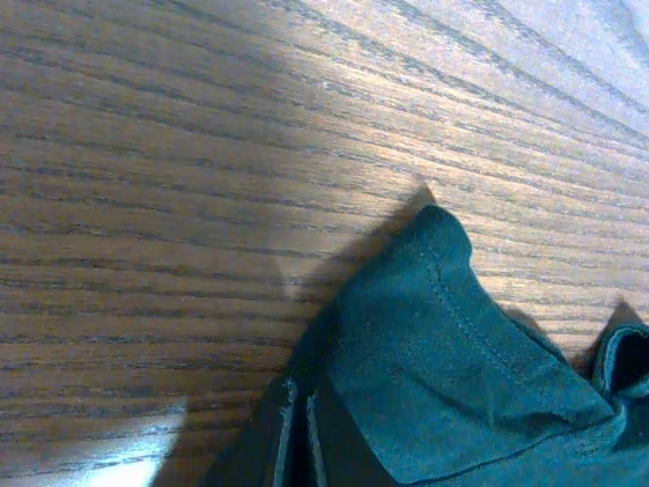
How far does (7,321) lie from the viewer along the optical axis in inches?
3.13

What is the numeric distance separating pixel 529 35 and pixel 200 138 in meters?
0.116

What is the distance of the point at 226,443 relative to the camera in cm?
10.3

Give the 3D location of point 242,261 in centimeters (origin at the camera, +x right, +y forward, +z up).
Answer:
(-1.9, 10.2, -0.4)

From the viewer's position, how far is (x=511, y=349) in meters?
0.138

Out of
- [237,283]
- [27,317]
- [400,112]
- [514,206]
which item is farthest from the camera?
[514,206]

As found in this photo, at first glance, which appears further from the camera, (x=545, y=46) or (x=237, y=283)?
(x=545, y=46)

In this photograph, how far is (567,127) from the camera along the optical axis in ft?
0.524

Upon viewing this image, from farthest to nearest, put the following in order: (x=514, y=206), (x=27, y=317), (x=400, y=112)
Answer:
(x=514, y=206)
(x=400, y=112)
(x=27, y=317)

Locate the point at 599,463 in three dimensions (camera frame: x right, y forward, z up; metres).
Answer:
(0.096, 0.160, -0.077)

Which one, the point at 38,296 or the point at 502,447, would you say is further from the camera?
the point at 502,447

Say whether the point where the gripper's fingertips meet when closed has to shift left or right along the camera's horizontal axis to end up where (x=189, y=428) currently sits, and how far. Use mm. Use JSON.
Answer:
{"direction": "left", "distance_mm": 23}

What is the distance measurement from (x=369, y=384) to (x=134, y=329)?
61 mm

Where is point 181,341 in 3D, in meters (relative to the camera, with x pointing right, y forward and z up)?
(-0.032, 0.096, -0.022)

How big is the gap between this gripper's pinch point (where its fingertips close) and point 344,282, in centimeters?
3.5

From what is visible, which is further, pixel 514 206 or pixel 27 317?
pixel 514 206

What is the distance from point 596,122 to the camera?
0.551 ft

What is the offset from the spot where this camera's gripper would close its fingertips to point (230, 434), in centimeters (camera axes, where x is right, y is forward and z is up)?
(-1.5, 0.8, -1.2)

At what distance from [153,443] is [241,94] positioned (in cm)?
8.1

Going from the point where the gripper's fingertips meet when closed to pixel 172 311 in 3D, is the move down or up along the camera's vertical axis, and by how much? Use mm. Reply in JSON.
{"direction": "up", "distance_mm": 19}

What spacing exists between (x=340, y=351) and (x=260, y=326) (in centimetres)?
2.2

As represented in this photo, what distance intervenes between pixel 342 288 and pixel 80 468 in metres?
0.072

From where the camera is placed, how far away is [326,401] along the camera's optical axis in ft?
0.259

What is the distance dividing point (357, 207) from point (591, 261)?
0.107m

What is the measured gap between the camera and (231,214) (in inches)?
3.96

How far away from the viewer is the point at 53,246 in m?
0.083

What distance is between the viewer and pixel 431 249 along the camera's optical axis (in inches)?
4.82
